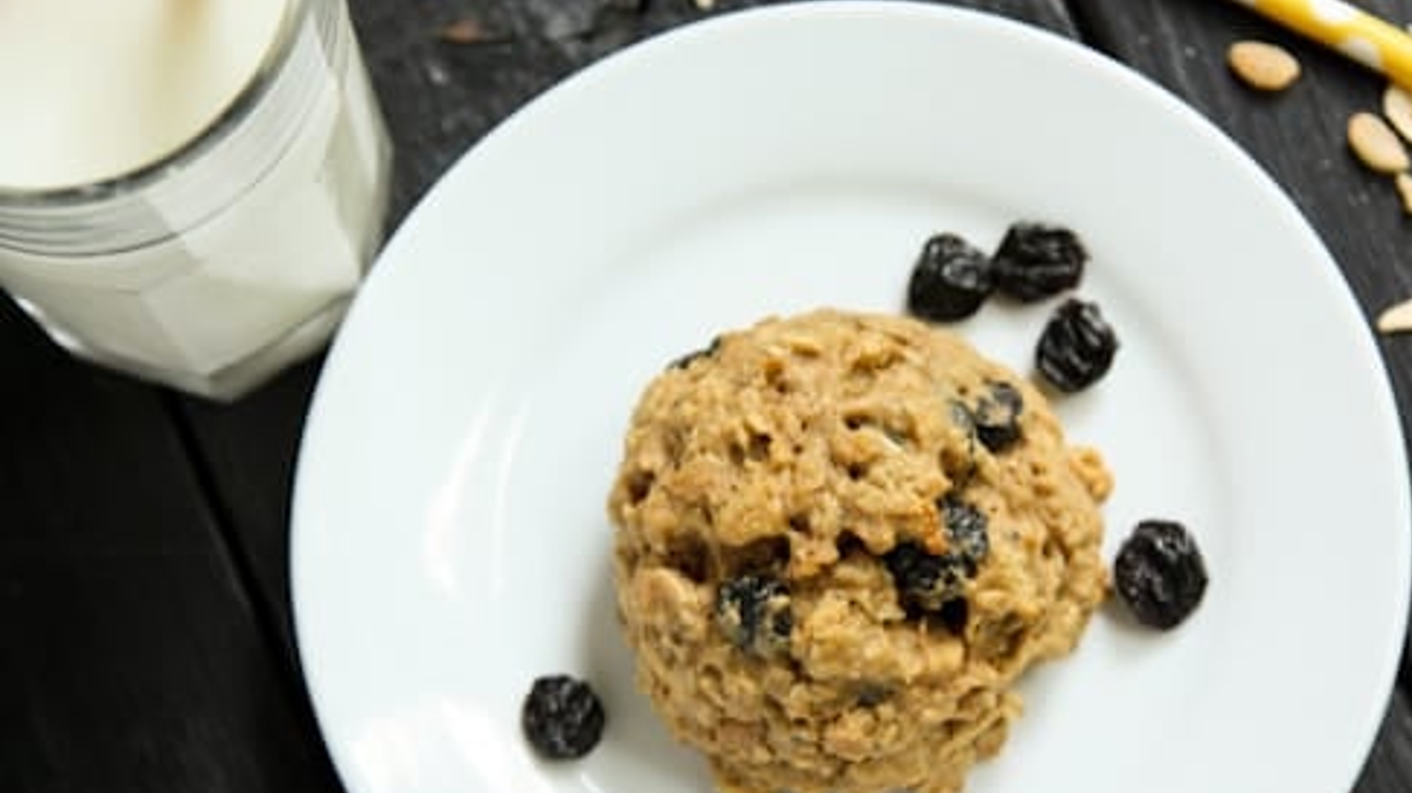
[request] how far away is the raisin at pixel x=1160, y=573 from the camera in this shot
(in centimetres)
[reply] 43cm
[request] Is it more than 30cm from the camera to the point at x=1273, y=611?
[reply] Yes
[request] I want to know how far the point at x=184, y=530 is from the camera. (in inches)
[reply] 18in
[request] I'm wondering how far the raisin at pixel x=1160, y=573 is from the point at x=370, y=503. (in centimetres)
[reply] 10cm
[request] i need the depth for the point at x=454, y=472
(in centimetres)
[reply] 43cm
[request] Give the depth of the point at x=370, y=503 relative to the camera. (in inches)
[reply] 17in
